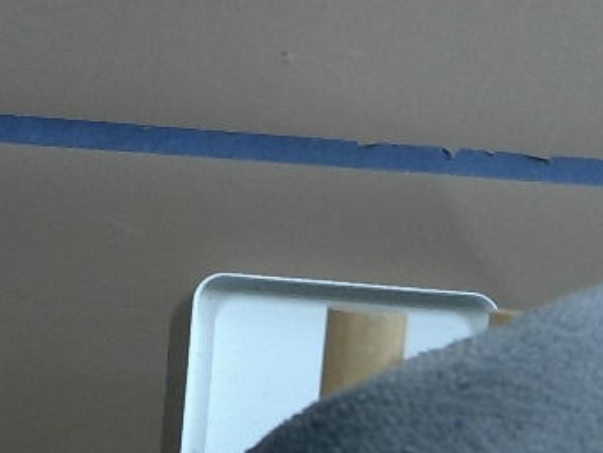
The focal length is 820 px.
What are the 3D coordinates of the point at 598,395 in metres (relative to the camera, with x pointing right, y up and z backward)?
(0.057, -0.033, -0.160)

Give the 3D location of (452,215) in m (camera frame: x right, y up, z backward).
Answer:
(0.054, 0.004, -0.297)

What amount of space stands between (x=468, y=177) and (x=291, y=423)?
6.80 inches

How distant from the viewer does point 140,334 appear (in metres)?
0.284

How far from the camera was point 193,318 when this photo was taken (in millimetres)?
282

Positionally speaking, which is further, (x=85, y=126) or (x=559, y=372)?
(x=85, y=126)

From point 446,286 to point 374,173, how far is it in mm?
48

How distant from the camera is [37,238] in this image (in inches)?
11.11

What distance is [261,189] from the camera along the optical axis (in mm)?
291

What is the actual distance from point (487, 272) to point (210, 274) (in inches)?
3.91

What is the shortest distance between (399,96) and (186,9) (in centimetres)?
8.2

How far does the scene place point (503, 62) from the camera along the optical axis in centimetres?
30.2

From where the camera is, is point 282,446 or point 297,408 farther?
point 297,408

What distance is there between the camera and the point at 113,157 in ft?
0.939

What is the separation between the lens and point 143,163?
11.30 inches

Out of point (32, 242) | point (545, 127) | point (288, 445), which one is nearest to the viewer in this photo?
point (288, 445)

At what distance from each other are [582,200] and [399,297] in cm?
7.7

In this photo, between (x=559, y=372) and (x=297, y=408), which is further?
(x=297, y=408)

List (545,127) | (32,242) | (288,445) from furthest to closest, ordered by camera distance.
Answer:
1. (545,127)
2. (32,242)
3. (288,445)

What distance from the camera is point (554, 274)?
0.983 feet

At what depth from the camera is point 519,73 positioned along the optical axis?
0.302 meters

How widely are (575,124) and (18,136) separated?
19.9cm

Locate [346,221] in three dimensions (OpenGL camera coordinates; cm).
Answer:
(1.6, 0.2, -29.3)
